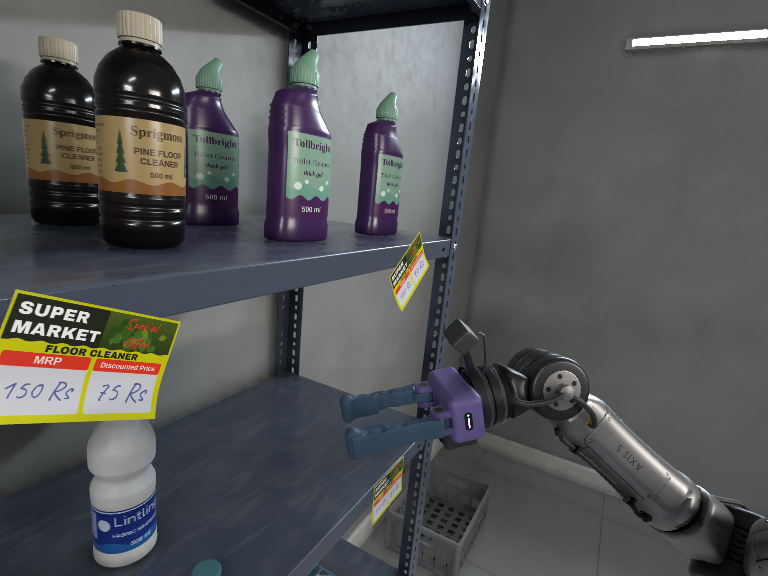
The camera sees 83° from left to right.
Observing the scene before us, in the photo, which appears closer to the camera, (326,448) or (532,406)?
(532,406)

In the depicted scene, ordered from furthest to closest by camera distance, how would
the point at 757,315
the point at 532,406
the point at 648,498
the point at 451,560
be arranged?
the point at 757,315 > the point at 451,560 > the point at 648,498 > the point at 532,406

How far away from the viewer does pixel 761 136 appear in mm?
1686

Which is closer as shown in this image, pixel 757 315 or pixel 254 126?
pixel 254 126

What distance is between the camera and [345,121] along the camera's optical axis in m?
1.12

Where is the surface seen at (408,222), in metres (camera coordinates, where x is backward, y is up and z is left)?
(-1.551, 0.235, -0.088)

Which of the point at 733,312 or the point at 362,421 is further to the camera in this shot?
the point at 733,312

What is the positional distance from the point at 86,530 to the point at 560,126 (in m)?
2.19

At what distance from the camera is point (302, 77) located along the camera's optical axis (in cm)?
50.2

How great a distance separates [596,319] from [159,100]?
211.4 centimetres

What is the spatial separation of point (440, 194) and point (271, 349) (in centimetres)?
102.6

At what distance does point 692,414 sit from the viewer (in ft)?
6.33

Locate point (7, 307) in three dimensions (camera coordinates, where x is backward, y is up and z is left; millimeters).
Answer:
(-224, -10, 195)

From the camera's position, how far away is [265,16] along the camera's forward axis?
813 mm

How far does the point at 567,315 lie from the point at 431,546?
1.22 m

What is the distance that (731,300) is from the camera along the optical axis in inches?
71.05

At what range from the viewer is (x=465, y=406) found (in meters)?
0.42

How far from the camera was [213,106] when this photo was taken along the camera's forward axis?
587 mm

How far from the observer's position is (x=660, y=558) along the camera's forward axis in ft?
5.81

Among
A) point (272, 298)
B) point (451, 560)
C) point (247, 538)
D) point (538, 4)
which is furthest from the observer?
point (538, 4)

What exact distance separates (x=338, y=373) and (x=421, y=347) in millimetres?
644

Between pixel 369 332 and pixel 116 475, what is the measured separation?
1008mm

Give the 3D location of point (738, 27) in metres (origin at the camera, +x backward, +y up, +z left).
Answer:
(-1.674, 1.010, -1.374)
